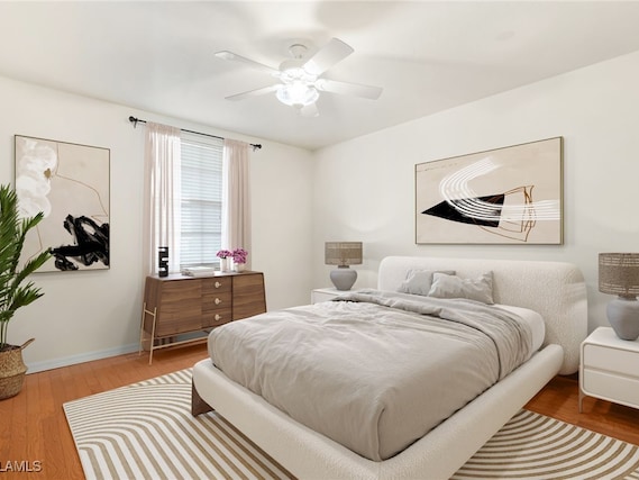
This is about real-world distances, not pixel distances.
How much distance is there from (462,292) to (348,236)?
6.95ft

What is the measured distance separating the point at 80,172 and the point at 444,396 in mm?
3735

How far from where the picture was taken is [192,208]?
4.24 metres

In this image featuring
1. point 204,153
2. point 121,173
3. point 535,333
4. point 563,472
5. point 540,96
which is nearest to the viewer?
point 563,472

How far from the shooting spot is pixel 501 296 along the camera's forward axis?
10.2ft

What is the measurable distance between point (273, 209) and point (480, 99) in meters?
2.93

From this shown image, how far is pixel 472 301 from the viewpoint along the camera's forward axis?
284 centimetres

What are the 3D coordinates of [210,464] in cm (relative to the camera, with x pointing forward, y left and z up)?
(184, 58, -120)

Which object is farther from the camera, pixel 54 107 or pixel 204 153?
pixel 204 153

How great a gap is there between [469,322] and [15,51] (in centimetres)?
384

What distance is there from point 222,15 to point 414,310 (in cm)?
241

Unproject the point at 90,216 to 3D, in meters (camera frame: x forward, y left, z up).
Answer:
(3.47, 2.30, 0.24)

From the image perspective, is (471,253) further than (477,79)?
Yes

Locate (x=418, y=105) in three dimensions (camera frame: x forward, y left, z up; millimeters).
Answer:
(3607, -1046, 1424)

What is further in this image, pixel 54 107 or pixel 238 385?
pixel 54 107

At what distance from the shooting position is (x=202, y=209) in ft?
14.2

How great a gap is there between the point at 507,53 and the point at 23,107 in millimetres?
4160

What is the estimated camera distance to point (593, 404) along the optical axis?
2.49 metres

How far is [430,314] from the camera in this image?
8.20 ft

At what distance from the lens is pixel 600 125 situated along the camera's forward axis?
9.04 feet

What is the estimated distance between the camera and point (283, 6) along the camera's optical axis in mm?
2087

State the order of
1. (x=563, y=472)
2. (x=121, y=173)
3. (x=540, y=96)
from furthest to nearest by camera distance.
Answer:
(x=121, y=173) → (x=540, y=96) → (x=563, y=472)

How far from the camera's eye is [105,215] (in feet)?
11.7
